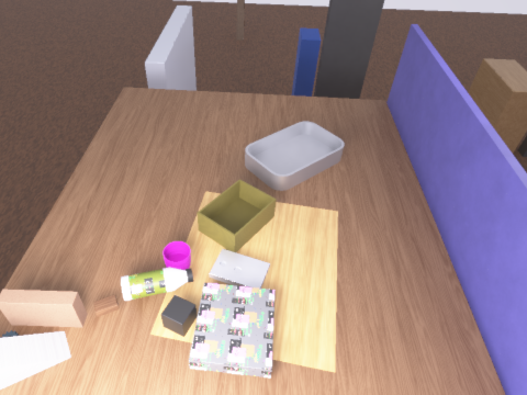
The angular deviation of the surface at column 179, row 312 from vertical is 90 deg.
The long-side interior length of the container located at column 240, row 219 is 155 millimetres.
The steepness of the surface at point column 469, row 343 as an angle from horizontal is 0 deg.
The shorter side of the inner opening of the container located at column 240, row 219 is 110 millimetres.
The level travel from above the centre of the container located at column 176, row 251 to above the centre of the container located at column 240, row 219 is 190 millimetres.
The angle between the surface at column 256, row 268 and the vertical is 90 deg.
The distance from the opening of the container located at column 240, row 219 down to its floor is 61 millimetres.
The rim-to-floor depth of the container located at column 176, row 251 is 41 millimetres.
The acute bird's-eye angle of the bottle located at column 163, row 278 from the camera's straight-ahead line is 69 deg.
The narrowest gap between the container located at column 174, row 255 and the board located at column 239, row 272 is 52 millimetres.
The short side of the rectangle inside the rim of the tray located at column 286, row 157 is 165 millimetres.
